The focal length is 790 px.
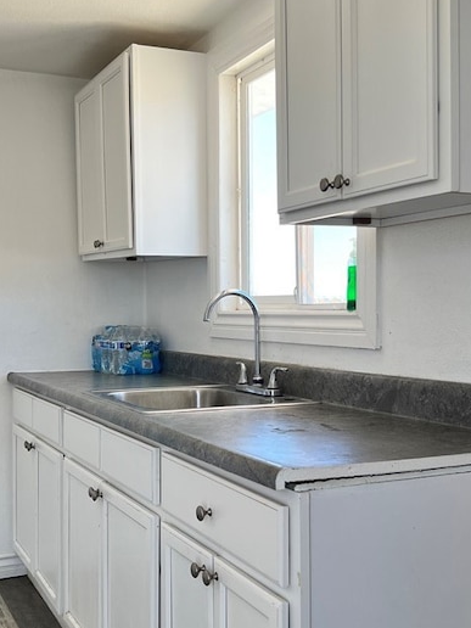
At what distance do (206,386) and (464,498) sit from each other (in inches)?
57.0

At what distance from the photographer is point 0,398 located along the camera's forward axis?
347cm

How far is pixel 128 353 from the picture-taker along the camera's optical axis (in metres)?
3.36

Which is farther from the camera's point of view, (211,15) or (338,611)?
(211,15)

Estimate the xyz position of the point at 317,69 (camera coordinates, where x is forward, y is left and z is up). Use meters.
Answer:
(1.81, -0.19, 0.56)

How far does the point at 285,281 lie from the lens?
2.77 meters

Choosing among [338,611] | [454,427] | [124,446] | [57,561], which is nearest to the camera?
[338,611]

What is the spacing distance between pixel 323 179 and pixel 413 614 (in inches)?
36.6

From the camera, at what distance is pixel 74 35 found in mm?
3077

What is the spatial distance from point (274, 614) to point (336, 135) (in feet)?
3.29

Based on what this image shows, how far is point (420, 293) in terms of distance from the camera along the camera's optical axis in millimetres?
1945

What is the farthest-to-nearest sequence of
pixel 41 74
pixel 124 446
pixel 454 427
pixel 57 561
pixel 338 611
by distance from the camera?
1. pixel 41 74
2. pixel 57 561
3. pixel 124 446
4. pixel 454 427
5. pixel 338 611

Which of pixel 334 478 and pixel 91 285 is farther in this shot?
pixel 91 285

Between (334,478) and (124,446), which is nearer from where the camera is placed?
(334,478)

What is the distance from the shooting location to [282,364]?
2.56 meters

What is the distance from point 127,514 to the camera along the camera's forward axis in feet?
6.79

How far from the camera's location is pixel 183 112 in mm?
3047

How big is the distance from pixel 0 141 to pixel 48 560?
71.0 inches

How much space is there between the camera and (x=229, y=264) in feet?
9.94

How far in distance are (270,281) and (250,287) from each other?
4.7 inches

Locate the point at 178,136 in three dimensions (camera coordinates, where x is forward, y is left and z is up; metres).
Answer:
(3.03, 0.22, 0.68)

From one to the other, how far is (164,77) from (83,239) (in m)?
0.86

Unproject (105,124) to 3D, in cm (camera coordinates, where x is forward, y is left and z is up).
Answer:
(318, 53, 76)
